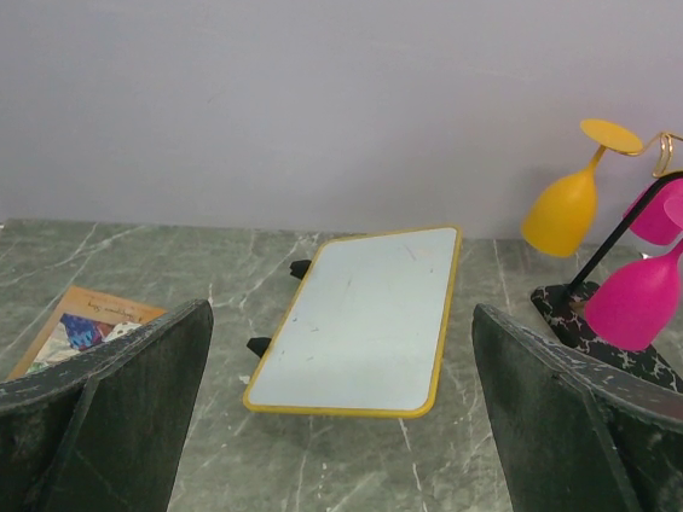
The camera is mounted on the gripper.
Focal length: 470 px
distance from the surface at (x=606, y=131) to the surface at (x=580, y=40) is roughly 14 cm
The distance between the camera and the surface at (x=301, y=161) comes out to 68 cm.
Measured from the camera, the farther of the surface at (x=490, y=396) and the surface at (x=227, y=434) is the surface at (x=227, y=434).
